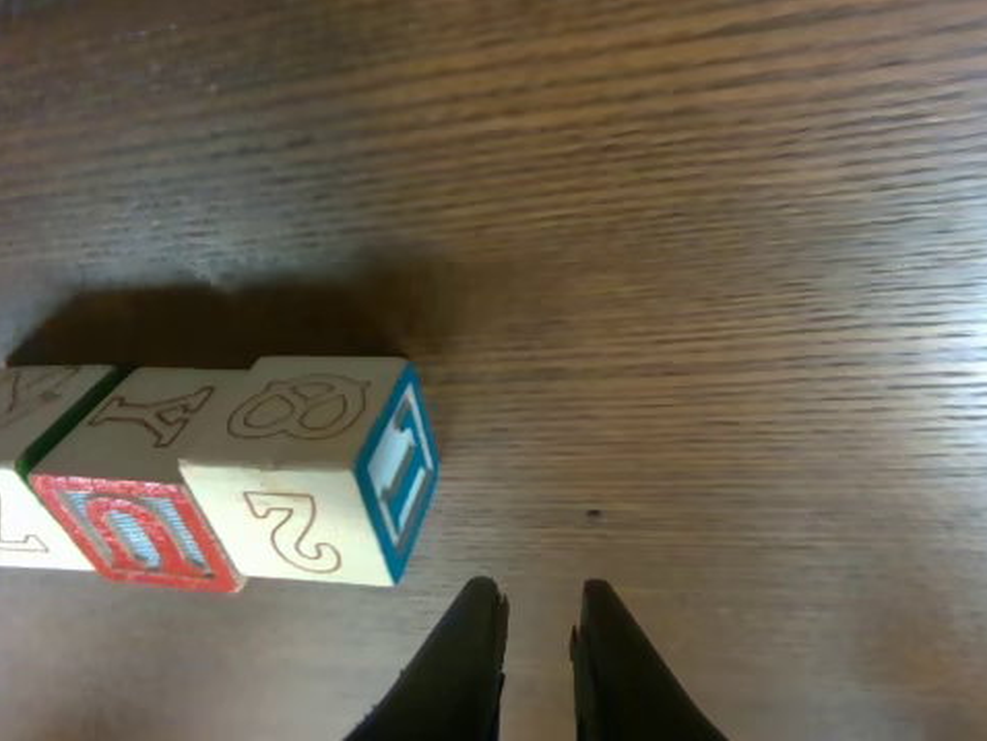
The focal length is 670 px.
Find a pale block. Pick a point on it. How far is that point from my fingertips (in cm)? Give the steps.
Where the fingertips would meet: pixel (533, 613), depth ≈ 9.5 cm
Pale block: pixel (308, 461), depth ≈ 10.2 cm
Ahead = object depth - fingertip depth = 10.2 - 9.5 = 0.7 cm
Right of the fingertips ≈ -3.4 cm
Down from the fingertips ≈ -2.1 cm
Straight-line distance = √(ahead² + right² + down²) = √(0.7² + (-3.4)² + (-2.1)²) = 4.1 cm
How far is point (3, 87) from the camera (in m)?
0.104
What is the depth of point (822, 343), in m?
0.109
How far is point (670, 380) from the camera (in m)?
0.118
